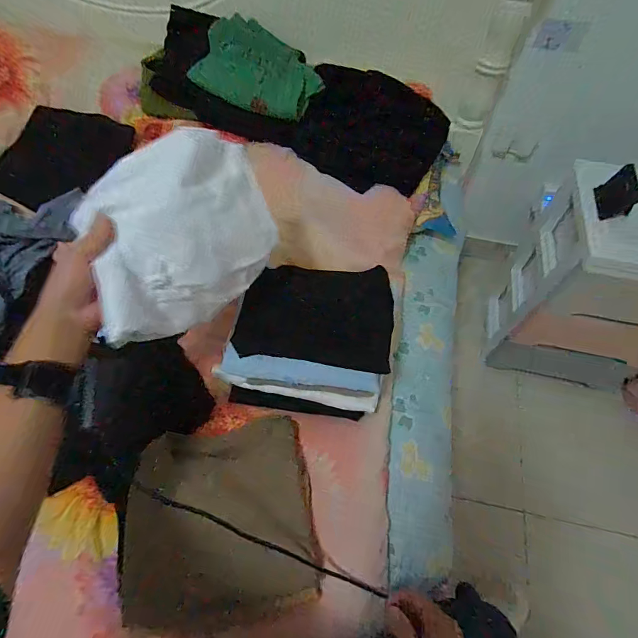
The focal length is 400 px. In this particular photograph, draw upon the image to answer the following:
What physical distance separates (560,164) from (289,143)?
720 millimetres

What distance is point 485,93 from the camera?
3.003ft

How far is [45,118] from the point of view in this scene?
86.7 cm

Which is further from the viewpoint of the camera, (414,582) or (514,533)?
(514,533)

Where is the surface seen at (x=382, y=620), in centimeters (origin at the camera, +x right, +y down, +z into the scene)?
(7.6, 36.4, 47.7)

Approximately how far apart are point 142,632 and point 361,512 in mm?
305

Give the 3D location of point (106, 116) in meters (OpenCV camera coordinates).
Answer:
(-0.468, -0.446, 0.873)

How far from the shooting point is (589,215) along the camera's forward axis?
2.806 feet

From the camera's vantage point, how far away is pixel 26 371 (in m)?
0.350

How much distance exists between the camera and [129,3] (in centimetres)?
88.6

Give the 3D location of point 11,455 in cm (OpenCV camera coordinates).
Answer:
(-25.8, 11.4, 33.2)

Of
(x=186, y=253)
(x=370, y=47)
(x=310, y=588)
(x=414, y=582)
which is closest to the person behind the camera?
(x=186, y=253)

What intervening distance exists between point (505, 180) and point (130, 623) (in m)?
1.256

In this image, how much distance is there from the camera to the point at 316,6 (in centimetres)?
89.4

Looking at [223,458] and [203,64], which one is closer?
[223,458]

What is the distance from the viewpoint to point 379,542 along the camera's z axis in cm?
54.7

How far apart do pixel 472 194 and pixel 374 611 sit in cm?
109.3

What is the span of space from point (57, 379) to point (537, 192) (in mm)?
1171

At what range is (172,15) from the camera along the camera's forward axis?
0.890 meters

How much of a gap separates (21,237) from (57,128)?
11.56 inches

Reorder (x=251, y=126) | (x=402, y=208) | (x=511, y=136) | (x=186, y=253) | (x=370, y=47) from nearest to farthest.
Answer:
(x=186, y=253) → (x=402, y=208) → (x=251, y=126) → (x=370, y=47) → (x=511, y=136)

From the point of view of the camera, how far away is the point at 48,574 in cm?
49.7
